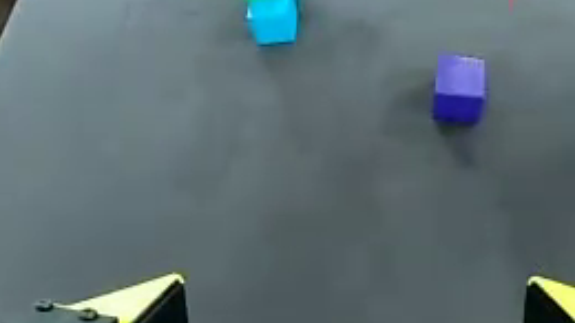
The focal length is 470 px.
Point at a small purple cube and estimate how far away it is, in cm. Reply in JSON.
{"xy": [461, 87], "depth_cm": 27.5}
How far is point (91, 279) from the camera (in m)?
0.263
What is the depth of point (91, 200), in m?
0.294
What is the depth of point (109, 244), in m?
0.276
